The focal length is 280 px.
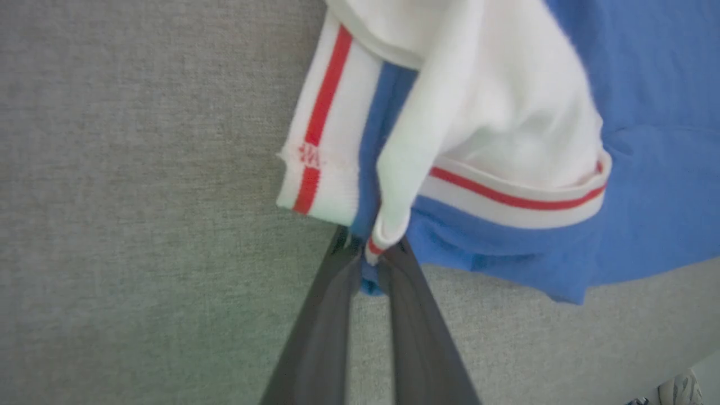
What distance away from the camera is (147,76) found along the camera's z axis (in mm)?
96

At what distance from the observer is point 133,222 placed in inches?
3.65

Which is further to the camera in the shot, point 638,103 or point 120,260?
point 638,103

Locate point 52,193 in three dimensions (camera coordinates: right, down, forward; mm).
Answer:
(-102, 0, 87)

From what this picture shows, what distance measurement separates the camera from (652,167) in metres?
0.152

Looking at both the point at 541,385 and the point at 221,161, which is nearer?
the point at 221,161

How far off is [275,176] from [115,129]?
56 mm

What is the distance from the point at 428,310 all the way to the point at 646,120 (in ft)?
0.625

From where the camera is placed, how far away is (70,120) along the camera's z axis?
0.090 metres

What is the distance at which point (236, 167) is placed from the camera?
102 millimetres

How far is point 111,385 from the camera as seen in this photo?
90 mm

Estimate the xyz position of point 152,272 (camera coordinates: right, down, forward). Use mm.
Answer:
(-71, 28, 94)

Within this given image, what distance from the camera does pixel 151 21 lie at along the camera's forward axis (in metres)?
0.097

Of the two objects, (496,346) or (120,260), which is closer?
(120,260)

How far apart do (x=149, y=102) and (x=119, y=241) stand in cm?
4.9

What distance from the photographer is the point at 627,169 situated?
0.147m

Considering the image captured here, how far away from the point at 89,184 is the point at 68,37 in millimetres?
53

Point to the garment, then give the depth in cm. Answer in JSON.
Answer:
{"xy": [646, 140], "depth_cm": 15.1}
